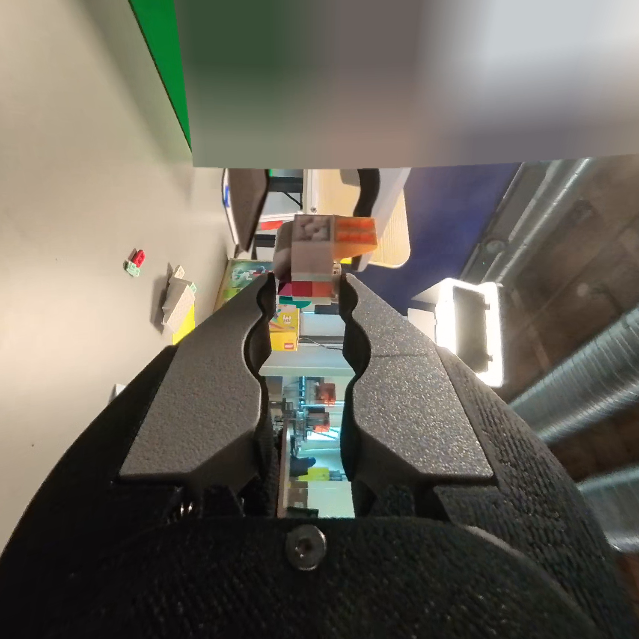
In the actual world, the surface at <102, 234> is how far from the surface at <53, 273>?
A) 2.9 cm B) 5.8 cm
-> B
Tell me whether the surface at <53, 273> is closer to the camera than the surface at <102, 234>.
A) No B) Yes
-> B
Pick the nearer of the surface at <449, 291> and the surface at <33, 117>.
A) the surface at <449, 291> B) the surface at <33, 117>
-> B
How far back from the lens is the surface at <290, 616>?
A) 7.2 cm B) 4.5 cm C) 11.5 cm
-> B
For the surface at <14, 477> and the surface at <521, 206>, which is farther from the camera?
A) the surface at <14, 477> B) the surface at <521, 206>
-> B
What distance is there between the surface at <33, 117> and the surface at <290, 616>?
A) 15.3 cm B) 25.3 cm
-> B
